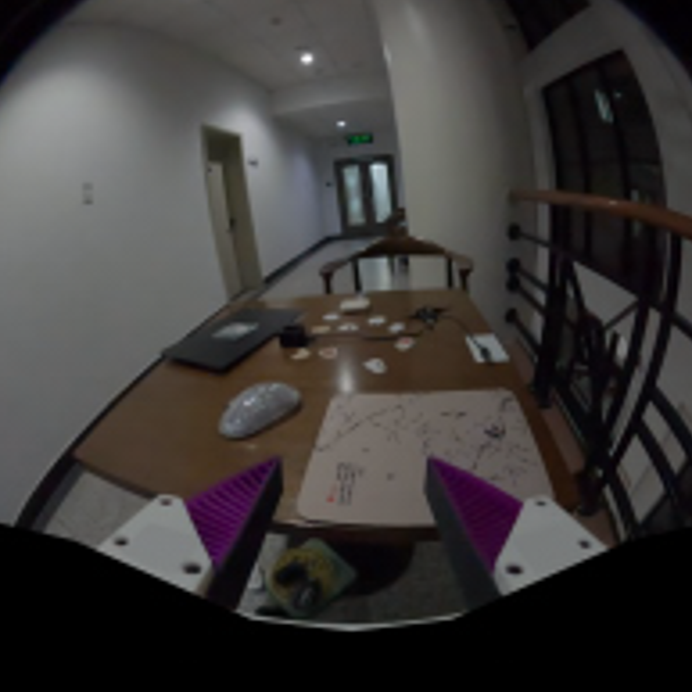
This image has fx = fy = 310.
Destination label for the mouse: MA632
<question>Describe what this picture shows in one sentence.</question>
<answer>A two-fingered gripper faces a wooden table holding a computer mouse, a patterned mat, a dark laptop and some small scattered pieces, with a hallway behind it.</answer>
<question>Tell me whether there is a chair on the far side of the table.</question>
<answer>Yes, there is a chair on the far side of the table.</answer>
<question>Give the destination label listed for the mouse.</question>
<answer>The mouse's destination label is MA632.</answer>
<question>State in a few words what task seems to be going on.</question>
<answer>Possibly moving the mouse onto the mat.</answer>
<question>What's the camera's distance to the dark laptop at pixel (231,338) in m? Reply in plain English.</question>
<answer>Roughly 0.674 m.</answer>
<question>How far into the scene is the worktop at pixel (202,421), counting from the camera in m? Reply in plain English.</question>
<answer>The camera is 0.429 m from the worktop at pixel (202,421).</answer>
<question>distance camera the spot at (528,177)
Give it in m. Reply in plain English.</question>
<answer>Depth: 1.337 m.</answer>
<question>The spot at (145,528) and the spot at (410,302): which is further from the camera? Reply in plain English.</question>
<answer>It would be the spot at (410,302).</answer>
